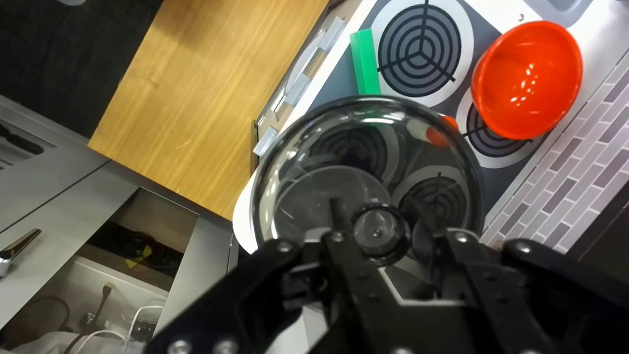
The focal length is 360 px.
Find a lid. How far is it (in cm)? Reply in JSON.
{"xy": [370, 165], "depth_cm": 18.2}
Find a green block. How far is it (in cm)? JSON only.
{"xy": [361, 38], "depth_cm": 34.2}
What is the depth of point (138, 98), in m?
0.817
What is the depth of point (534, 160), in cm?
43.9
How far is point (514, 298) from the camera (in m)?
0.089
